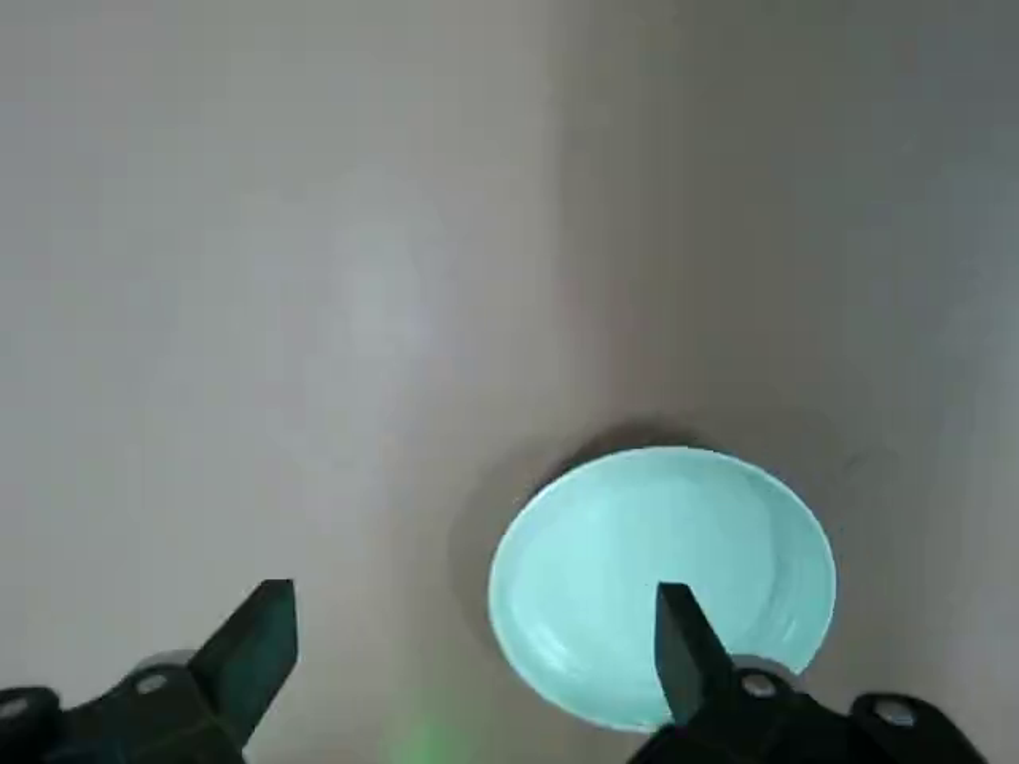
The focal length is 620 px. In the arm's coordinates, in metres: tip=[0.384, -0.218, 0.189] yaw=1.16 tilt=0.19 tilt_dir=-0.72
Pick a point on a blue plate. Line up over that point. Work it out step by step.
Blue plate: at (631, 521)
Going straight down, the gripper lands at: (522, 379)
Error right in the image ≈ 0.062 m
Error up in the image ≈ -0.083 m
Image right, in the arm's axes = (cos(yaw), sin(yaw)) = (cos(1.16), sin(1.16)) = (0.399, 0.917)
Image up, in the arm's axes = (-sin(yaw), cos(yaw)) = (-0.917, 0.399)
Move = error right × image right + error up × image up = 0.062 × (0.399, 0.917) + (-0.083) × (-0.917, 0.399) = (0.101, 0.024) m
New position = tip + move = (0.384, -0.218) + (0.101, 0.024) = (0.485, -0.194) m
Length of the move = √(0.101² + 0.024²) = 0.104 m
Lined up before moving (within 0.02 m)? 0.104 ≥ 0.02, so no
